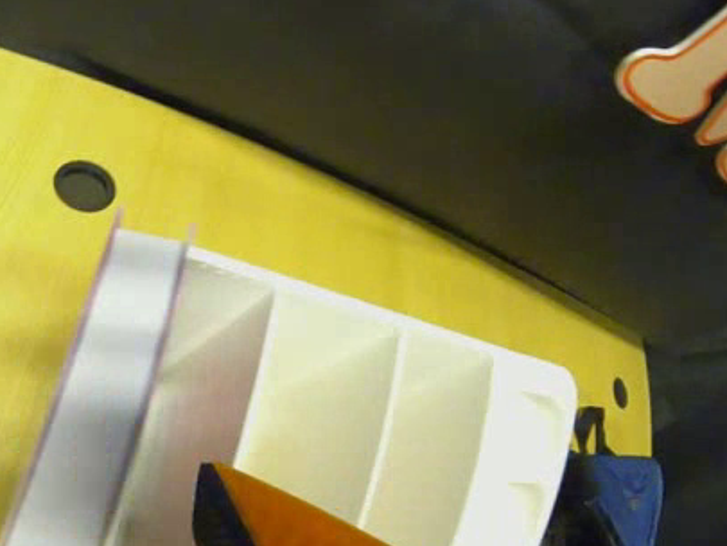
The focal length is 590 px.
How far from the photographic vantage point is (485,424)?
0.378 metres

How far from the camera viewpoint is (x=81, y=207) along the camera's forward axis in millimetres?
456

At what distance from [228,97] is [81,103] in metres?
0.154

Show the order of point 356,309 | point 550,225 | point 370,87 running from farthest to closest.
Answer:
1. point 550,225
2. point 370,87
3. point 356,309

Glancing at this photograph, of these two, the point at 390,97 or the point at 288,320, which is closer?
the point at 288,320

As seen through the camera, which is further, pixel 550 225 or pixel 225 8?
pixel 550 225

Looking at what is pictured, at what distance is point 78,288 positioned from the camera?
0.419 meters

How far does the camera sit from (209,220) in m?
0.533

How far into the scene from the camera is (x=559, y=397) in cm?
42.6

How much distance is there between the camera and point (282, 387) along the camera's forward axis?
430 millimetres

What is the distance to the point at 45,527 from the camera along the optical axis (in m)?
0.148

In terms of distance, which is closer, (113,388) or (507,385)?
(113,388)

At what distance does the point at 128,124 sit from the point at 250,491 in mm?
504

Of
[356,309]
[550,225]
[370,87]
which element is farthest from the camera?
[550,225]

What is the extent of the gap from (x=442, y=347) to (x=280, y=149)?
0.335 metres

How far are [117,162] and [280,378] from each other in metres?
0.282

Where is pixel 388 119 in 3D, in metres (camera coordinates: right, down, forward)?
(0.030, -0.151, 0.507)

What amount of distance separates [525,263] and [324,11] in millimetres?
487

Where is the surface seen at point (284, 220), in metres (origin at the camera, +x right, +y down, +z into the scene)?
(-0.081, -0.061, 0.590)

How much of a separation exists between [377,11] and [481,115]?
14.5cm

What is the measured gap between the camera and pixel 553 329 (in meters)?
0.807

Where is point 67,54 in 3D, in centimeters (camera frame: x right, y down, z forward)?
(-27.0, -24.7, 46.8)

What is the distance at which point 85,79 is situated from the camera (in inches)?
20.41
